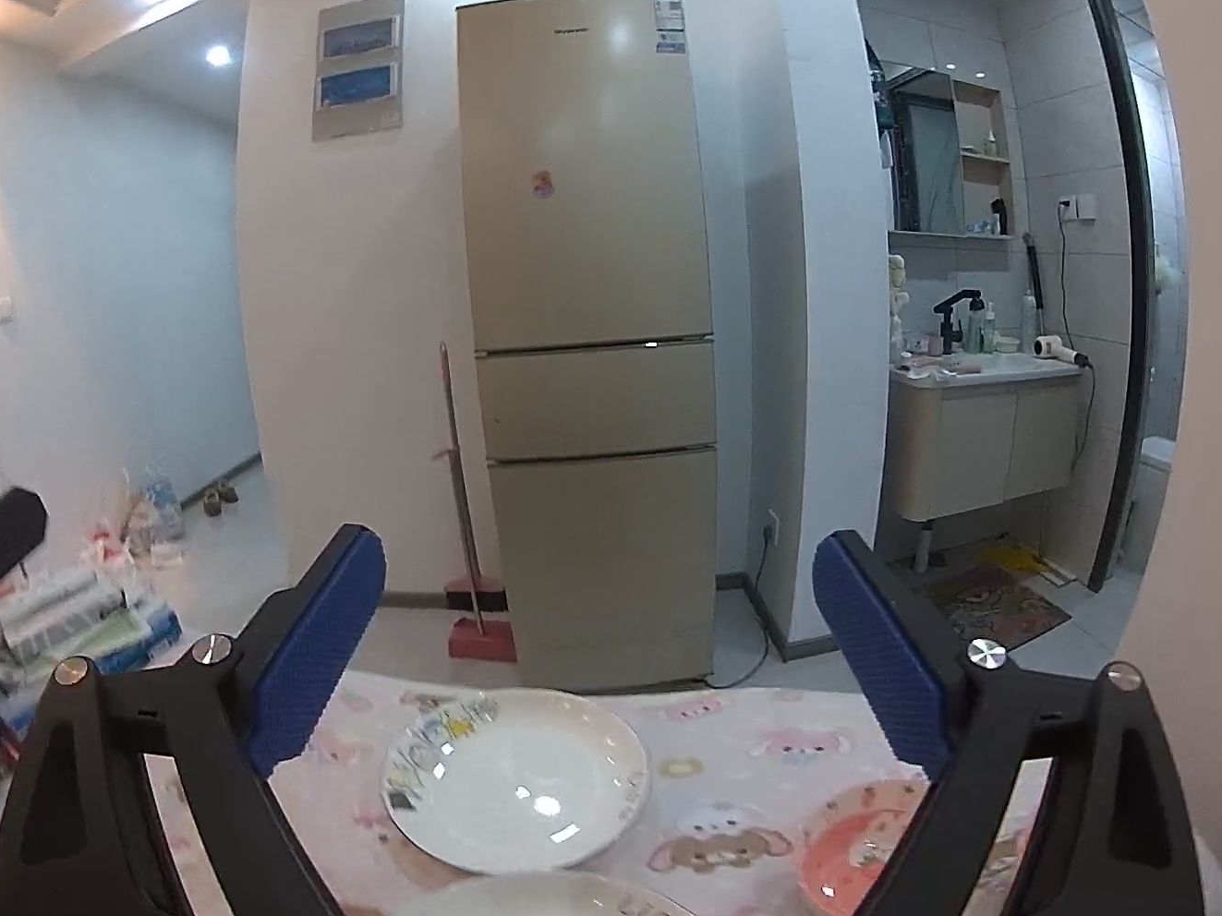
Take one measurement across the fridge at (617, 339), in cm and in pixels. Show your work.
Actual size ≈ 51.1 cm
Endpoints: (475, 350), (711, 332)
Size in pixels = √((711 - 475)² + (350 - 332)²) = 237 px
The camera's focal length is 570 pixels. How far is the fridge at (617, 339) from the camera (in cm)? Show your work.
Distance from the camera = focal length · actual size / size in pixels = 570 · 51.1 / 237 = 122.9 cm
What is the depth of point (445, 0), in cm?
152.0
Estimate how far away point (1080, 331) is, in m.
1.456
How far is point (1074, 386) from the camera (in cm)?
133.8
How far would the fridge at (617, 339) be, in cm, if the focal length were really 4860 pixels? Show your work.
Distance from the camera = focal length · actual size / size in pixels = 4860 · 51.1 / 237 = 1047.9 cm
